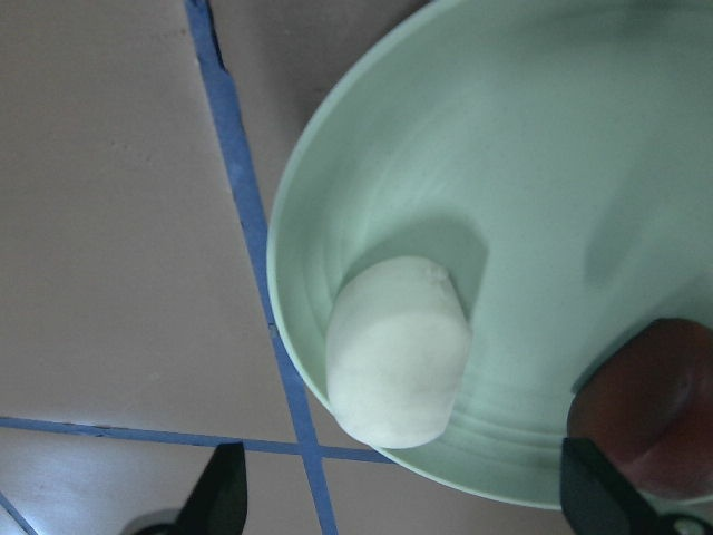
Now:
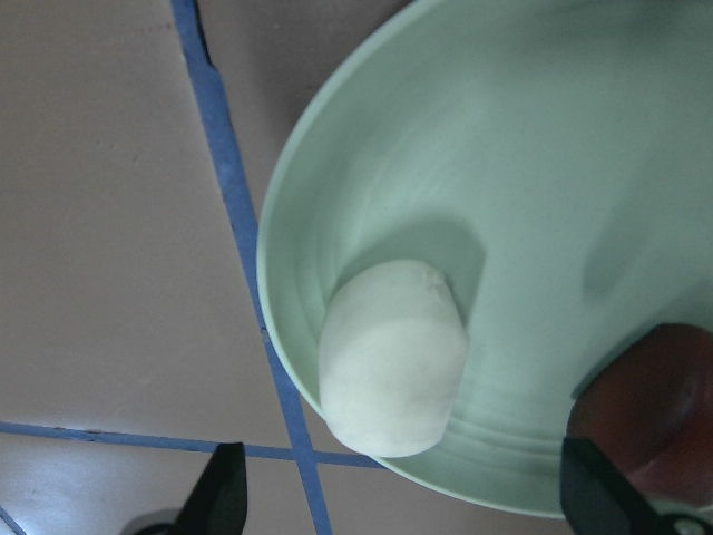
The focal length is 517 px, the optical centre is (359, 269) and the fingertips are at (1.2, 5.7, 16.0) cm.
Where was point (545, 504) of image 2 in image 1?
[545, 496]
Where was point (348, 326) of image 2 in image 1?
[354, 320]
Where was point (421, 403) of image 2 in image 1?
[425, 395]
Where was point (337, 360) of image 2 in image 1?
[344, 353]
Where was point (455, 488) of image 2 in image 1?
[457, 480]
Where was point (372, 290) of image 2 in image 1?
[378, 285]
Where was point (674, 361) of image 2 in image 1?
[670, 354]
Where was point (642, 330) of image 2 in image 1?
[640, 325]
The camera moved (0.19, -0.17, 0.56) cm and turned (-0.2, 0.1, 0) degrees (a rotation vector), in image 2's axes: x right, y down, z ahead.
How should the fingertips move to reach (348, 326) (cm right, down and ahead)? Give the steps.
In image 1: (354, 320)
Lens distortion: small
Without the rotation = (354, 320) rotated by (0.2, -0.1, 0) degrees = (353, 318)
Disparity in y = 318 - 326 = -8 px, too small to triangulate
Depth by eye ≈ 15.9 cm
Right of the camera = (x - centre x) * depth / focal length = (348 - 359) * 15.9 / 517 = -0.3 cm
Down from the camera = (y - centre y) * depth / focal length = (326 - 269) * 15.9 / 517 = 1.8 cm
From the fingertips = (right, down, depth) - fingertips = (-0.3, 1.8, 15.9) - (1.2, 5.7, 16.0) = (-1.5, -3.9, -0.1) cm
Between the fingers? no
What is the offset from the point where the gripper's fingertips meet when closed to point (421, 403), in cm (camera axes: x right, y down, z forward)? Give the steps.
In image 1: (425, 395)
Lens distortion: small
Without the rotation = (425, 395) rotated by (0.2, -0.1, 0) degrees = (424, 393)
Disparity in y = 393 - 403 = -10 px
Pixels from centre = 393 - 269 = 124 px
Depth = (focal length * move down - pixels from centre * move ahead) / disparity = (517 * (-0.17) - 124 * 0.56) / (-10) = (-87.89 - 69.44) / (-10) = -157.33 / (-10) = 15.7 cm
Right of the camera = (x - centre x) * depth / focal length = (421 - 359) * 15.7 / 517 = 1.9 cm
Down from the camera = (y - centre y) * depth / focal length = (403 - 269) * 15.7 / 517 = 4.1 cm
From the fingertips = (right, down, depth) - fingertips = (1.9, 4.1, 15.7) - (1.2, 5.7, 16.0) = (0.7, -1.6, -0.3) cm
Between the fingers? maybe
